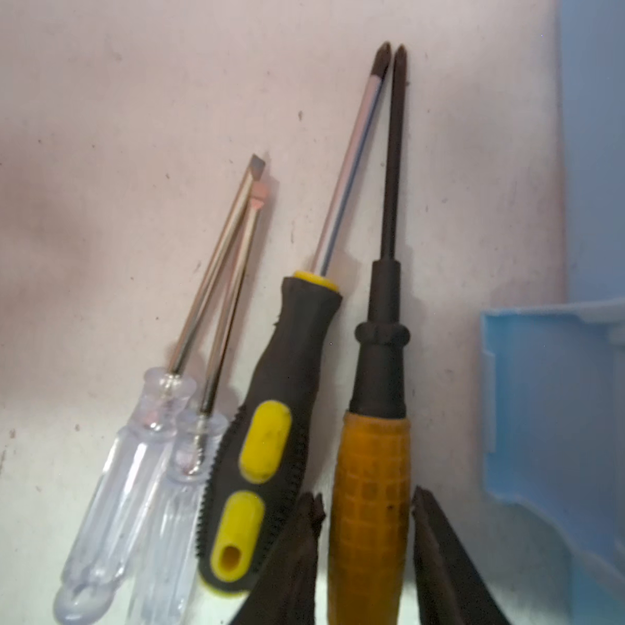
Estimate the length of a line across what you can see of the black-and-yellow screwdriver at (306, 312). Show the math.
True size ≈ 15.6 cm
Opposite edges: (221, 591), (389, 44)
Apparent size = sqrt((389 - 221)^2 + (591 - 44)^2) = 572 px
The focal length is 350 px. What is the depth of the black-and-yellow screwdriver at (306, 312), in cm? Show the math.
Distance = focal length * true size / apparent size = 350 * 15.6 / 572 = 9.5 cm
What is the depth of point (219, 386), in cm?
11.6
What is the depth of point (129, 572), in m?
0.117
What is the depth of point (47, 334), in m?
0.124
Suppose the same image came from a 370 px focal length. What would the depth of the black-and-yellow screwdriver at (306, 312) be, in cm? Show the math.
Distance = focal length * true size / apparent size = 370 * 15.6 / 572 = 10.1 cm
